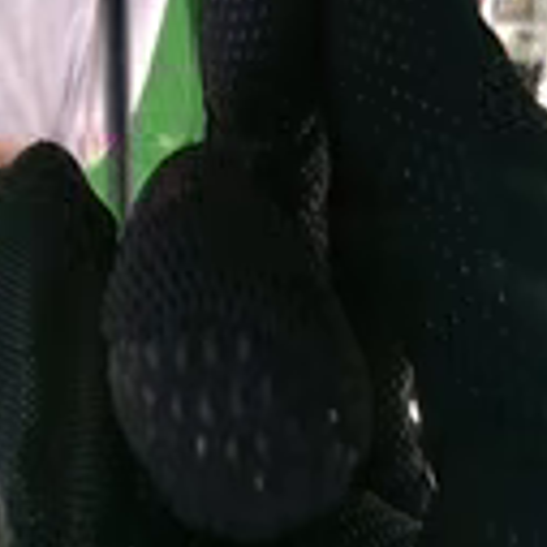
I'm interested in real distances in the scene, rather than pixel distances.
what is distance between point (75, 101) and point (2, 96)
Spell it out.
Answer:
one hundred seven millimetres
Is the camera closer to point (53, 105) than to point (174, 118)?
Answer:
yes
From this vantage point, how far off is point (71, 109)? Spell it out.
Answer:
seven hundred three millimetres
Next, the distance between point (71, 109) and point (53, 105). Spell it out.
Answer:
twenty-seven millimetres
Is distance camera to point (75, 101) smaller than 1000 millimetres?
Answer:
yes
Along the viewing direction, how far away is point (71, 139)? Spell it out.
Answer:
seven hundred eighteen millimetres
